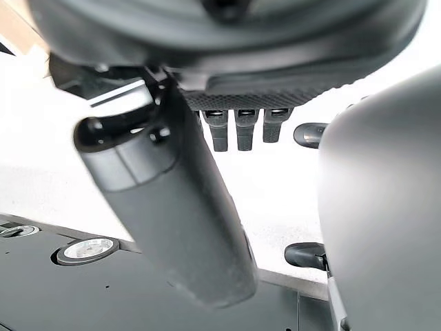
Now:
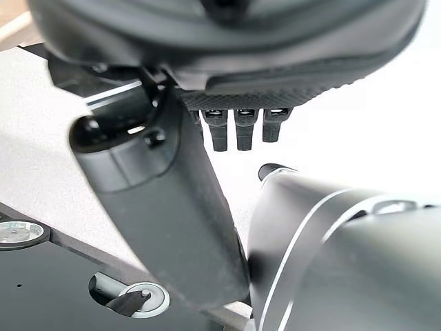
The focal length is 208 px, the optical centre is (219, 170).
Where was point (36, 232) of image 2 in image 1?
[107, 245]
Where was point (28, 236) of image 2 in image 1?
[101, 249]
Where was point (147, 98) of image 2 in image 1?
on the gripper
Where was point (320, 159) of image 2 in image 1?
[356, 96]
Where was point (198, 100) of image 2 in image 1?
on the gripper
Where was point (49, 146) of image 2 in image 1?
hidden
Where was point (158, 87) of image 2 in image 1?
on the gripper
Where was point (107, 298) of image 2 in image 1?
hidden
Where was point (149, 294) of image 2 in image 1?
hidden
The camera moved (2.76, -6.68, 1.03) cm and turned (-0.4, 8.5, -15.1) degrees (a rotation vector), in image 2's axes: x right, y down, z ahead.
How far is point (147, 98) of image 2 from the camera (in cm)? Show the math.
In image 1: it moves with the camera, so can't triangulate
Depth by eye ≈ 6.1 cm
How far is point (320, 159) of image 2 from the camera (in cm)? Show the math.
In image 1: (356, 96)
Lens distortion: small
Corrected for the turn = (356, 96) rotated by (0.4, -8.5, 15.1) degrees = (329, 132)
Parallax in y = 132 - 159 = -27 px
Pixels from centre = 132 - 170 = -38 px
Depth = (focal length * move down - pixels from centre * move ahead) / parallax = (208 * (-6.68) - (-38) * 1.03) / (-27) = (-1389.44 - (-39.14)) / (-27) = -1350.3 / (-27) = 50.0 cm
